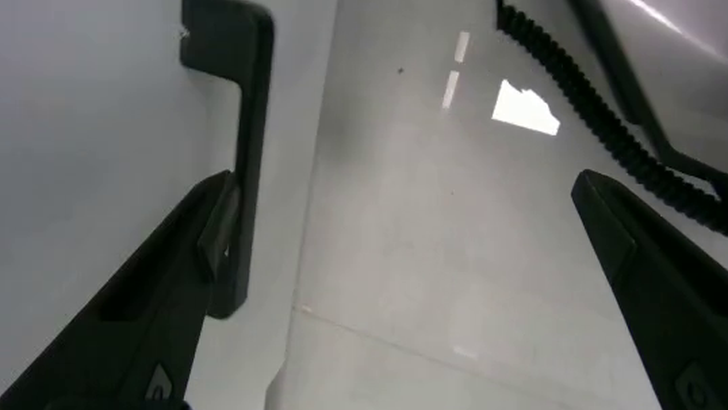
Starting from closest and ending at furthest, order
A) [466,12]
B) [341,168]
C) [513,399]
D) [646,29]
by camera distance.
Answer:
1. [646,29]
2. [466,12]
3. [341,168]
4. [513,399]

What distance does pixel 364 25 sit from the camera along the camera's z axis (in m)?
0.530

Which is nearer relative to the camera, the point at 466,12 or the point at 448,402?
the point at 466,12

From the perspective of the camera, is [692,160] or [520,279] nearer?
[692,160]

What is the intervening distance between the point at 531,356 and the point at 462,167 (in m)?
0.316

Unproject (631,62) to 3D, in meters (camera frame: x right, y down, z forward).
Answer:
(0.171, -0.091, 0.282)

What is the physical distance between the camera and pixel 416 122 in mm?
566

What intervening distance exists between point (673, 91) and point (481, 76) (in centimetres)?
26.8

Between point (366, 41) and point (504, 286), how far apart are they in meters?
0.381

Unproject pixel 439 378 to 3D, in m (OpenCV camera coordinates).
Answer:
(0.121, 0.280, 0.708)

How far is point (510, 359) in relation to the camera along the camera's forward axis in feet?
2.196

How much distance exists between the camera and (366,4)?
521 mm

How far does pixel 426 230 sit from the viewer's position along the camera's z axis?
0.619 meters

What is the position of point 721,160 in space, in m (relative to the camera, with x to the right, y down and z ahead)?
(0.245, -0.031, 0.297)

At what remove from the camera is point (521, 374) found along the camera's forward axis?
670 millimetres

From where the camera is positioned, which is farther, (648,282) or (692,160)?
(692,160)

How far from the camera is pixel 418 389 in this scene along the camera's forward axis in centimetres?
72.3

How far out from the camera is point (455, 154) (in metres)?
0.574

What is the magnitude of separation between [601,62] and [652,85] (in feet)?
0.120

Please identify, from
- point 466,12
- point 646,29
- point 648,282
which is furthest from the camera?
point 466,12

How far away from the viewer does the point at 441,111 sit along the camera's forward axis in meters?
0.556

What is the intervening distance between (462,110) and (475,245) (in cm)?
18.9

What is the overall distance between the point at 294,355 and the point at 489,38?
1.834 ft
